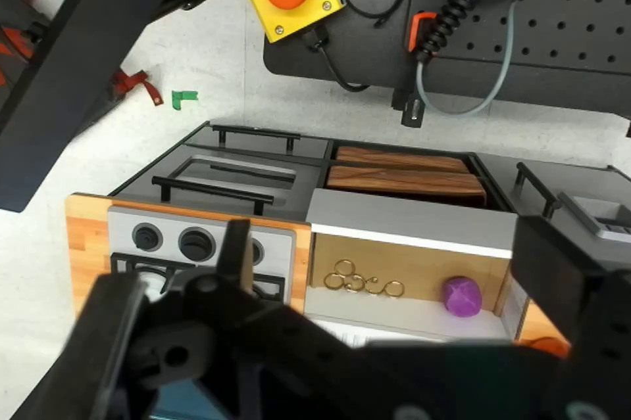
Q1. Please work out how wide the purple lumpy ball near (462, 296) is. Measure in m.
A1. 0.062 metres.

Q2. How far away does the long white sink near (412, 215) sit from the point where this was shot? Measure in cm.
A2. 79.8 centimetres.

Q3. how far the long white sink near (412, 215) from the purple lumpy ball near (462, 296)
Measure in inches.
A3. 6.1 inches.

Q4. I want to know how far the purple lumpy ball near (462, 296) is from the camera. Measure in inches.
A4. 31.0 inches.

